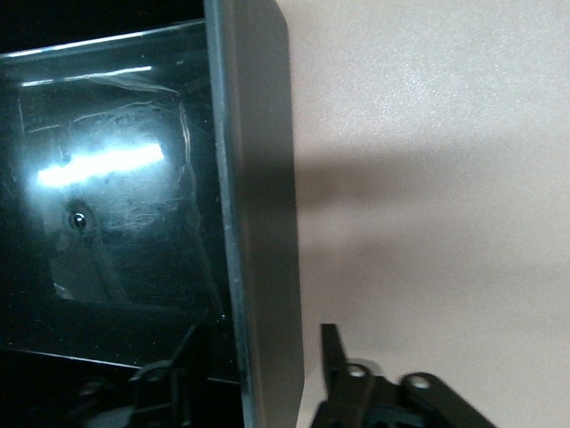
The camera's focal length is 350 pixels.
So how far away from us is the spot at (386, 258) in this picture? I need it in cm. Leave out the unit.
18.7
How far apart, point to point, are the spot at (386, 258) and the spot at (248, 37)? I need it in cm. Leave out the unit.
13.1
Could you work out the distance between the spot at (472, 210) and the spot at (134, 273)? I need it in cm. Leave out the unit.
21.2
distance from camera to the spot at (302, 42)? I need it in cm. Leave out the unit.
17.5
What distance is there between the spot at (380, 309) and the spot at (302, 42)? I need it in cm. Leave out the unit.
15.0
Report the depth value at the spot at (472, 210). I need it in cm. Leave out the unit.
17.1
